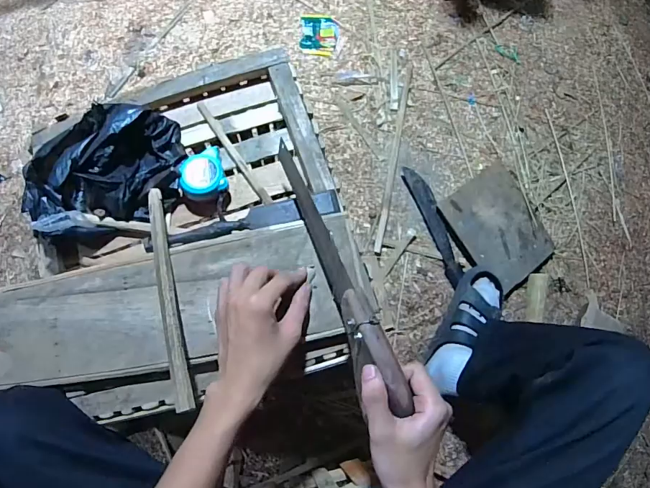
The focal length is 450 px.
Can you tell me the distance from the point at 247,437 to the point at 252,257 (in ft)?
1.65

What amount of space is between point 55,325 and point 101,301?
0.07m

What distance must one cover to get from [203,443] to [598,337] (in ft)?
1.47

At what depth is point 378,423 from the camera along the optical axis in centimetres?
35.0

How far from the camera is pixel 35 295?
0.46m

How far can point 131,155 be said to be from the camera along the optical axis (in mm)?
514

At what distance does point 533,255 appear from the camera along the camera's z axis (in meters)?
0.92

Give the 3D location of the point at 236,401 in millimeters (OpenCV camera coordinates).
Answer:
(-81, 145, 387)

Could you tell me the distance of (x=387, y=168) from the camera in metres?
0.97

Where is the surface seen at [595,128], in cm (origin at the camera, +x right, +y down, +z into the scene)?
(77.0, -32.8, 106.0)

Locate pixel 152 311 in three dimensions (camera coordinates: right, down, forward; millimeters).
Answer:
(-190, 74, 461)

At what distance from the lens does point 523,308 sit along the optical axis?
90.0 cm

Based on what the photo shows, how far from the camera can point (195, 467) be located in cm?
35.0

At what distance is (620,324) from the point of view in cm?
90.8

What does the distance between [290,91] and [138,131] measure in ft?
0.66

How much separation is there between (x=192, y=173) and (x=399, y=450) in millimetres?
376

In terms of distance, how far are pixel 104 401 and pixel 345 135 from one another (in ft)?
2.48

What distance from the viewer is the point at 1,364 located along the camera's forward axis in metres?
0.43
